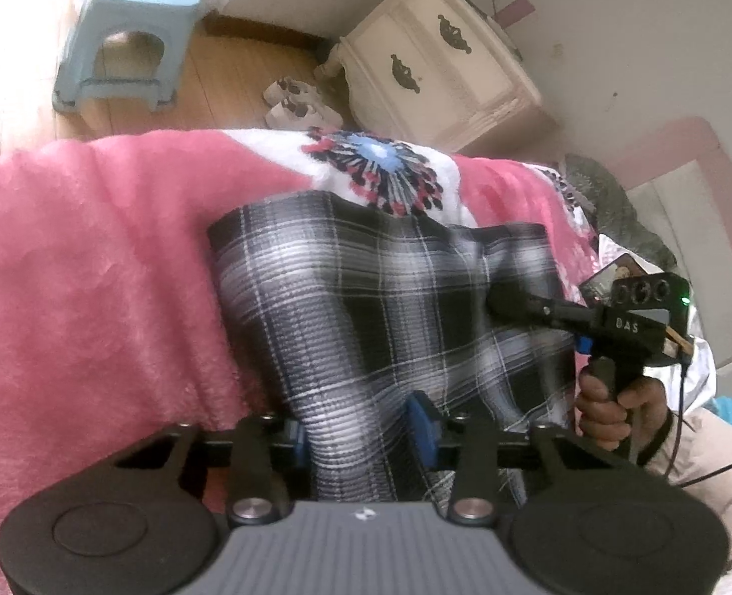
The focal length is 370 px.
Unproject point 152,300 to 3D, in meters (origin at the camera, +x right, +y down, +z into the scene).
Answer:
(-0.071, 0.000, 0.110)

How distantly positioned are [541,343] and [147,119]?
2.764 ft

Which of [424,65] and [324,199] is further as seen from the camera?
[424,65]

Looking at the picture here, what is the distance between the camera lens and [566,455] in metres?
0.074

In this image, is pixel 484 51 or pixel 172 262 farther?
pixel 484 51

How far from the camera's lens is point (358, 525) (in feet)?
0.178

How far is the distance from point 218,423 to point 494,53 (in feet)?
3.155

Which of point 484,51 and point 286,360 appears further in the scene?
point 484,51

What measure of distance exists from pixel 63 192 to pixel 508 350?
0.786 feet

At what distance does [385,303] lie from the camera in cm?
15.3

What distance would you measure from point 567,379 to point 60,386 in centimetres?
30.3

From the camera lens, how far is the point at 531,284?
0.792 feet

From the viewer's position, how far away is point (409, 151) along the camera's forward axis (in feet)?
0.964

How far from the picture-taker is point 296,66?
1.044 metres

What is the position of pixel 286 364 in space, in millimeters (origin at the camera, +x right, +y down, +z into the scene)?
(-26, 22, 120)

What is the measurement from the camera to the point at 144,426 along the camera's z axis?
9.7 cm

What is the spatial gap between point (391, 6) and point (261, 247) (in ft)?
3.625

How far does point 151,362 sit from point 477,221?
0.939ft

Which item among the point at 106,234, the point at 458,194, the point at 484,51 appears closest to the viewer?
the point at 106,234

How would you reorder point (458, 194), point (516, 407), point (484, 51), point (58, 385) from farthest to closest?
point (484, 51), point (458, 194), point (516, 407), point (58, 385)

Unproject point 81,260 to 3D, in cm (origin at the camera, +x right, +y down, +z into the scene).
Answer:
(-9.5, -1.4, 9.9)

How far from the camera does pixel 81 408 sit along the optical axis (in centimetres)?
8.5

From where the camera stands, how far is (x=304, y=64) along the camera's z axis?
3.523ft
